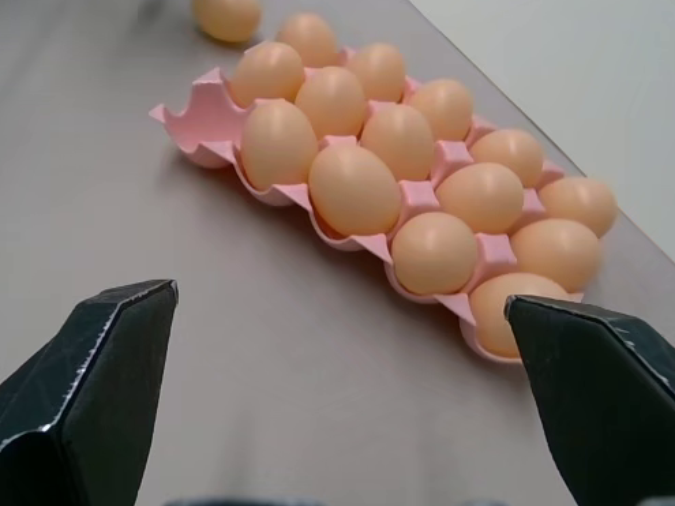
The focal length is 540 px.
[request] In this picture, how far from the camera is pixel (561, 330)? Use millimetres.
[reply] The camera depth at pixel (561, 330) is 87 mm.
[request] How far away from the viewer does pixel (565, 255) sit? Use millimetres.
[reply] From the lens, pixel (565, 255) is about 262 mm away.
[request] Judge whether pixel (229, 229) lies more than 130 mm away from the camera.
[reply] Yes.
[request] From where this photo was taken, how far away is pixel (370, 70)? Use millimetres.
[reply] The distance from the camera to pixel (370, 70) is 319 mm.
